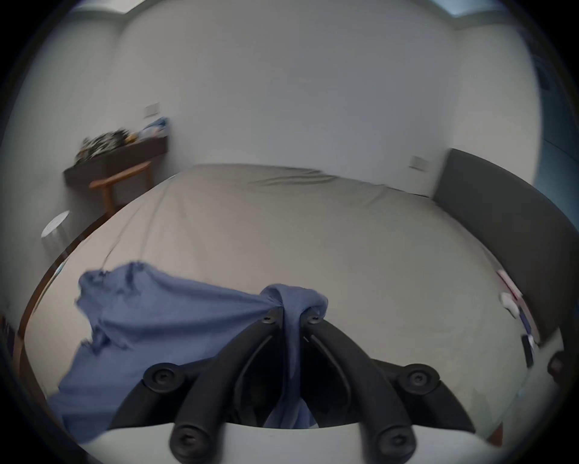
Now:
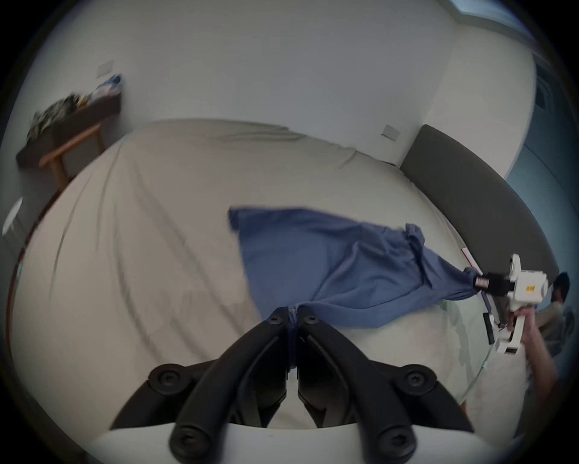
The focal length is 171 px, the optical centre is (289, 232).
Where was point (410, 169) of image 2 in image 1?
[442, 197]
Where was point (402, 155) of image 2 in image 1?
[433, 184]
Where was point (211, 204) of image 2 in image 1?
[246, 241]
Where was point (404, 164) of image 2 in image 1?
[437, 194]
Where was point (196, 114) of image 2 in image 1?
[235, 159]
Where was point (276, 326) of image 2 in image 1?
on the gripper
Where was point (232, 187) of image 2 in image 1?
[265, 227]
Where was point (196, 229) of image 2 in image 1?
[230, 261]
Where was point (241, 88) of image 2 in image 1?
[274, 135]
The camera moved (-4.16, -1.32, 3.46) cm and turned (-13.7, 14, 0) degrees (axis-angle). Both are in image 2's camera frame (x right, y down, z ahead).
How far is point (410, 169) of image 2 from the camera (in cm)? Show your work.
Match in image 1: (442, 197)
Lens distortion: too large to triangulate
Estimated depth ≈ 114.4 cm
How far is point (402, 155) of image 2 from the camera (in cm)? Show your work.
Match in image 1: (433, 184)
Lens distortion: too large to triangulate
Estimated depth ≈ 121.7 cm
